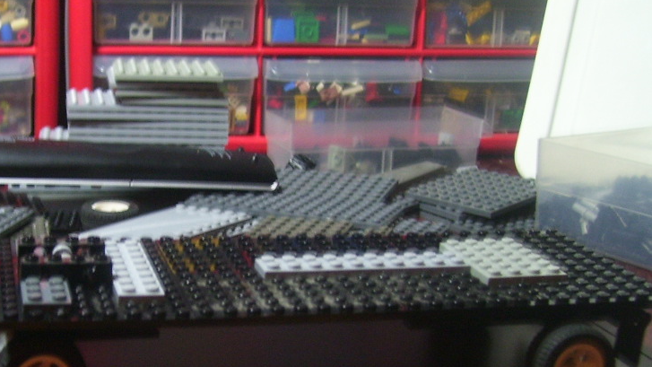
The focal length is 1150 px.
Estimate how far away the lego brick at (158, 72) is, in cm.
70.3
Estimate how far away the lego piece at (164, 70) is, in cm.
70.3
